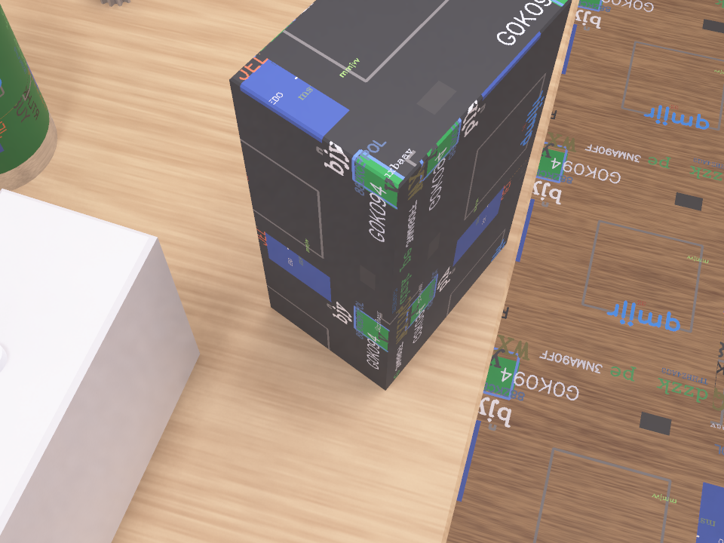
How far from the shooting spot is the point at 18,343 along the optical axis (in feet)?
1.05

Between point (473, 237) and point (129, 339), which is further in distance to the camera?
point (473, 237)

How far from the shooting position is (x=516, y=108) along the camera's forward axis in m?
0.34

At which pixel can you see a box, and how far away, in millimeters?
[390,161], 287 millimeters

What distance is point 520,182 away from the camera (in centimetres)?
41.2

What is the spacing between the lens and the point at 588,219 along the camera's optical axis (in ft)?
5.05

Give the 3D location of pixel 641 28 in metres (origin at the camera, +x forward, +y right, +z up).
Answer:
(1.738, 0.513, 0.446)

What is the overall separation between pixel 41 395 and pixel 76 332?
0.080 ft

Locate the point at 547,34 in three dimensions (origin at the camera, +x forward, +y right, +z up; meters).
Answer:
(0.319, 0.062, 0.080)

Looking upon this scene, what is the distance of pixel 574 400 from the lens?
1389 mm

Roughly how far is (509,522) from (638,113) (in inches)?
29.86

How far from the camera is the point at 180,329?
39.7 centimetres

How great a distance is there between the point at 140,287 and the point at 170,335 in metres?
0.05

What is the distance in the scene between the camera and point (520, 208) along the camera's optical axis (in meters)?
0.47

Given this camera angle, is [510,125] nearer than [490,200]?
Yes

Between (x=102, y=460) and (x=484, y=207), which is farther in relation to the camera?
(x=484, y=207)

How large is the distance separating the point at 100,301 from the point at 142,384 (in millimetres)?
57

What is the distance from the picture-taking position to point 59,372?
31.4cm
